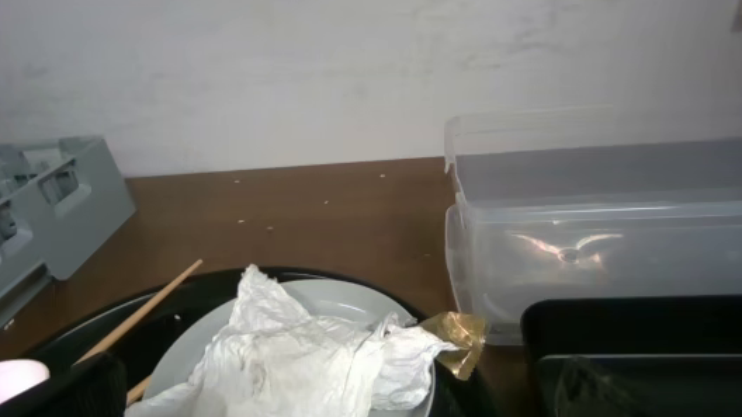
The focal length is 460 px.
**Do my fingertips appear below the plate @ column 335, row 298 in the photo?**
Yes.

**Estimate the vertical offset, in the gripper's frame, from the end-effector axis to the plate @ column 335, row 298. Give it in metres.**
For the arm to point straight at the plate @ column 335, row 298, its up/down shift in the gripper's own frame is 0.143 m down.

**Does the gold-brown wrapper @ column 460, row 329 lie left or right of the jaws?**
Pretty sure it's right.

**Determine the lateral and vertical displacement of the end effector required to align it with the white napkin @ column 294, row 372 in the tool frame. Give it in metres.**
Aligning the claw with the white napkin @ column 294, row 372 in the gripper frame takes 0.029 m left and 0.140 m down.

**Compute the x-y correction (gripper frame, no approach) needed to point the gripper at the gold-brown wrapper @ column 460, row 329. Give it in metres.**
It's 0.072 m right and 0.108 m down in the gripper's frame.

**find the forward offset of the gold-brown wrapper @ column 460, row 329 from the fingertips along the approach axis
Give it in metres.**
It's 0.150 m.

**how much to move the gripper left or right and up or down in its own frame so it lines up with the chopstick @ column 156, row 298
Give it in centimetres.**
In the gripper's frame, pointing the fingers straight at the chopstick @ column 156, row 298 calls for a shift of 15.4 cm left and 15.3 cm down.

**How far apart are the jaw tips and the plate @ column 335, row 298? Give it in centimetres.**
I'd put it at 27.1 cm.

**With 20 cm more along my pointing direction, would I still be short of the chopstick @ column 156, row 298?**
Yes.

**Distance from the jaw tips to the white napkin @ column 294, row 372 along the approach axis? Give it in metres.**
0.146 m.

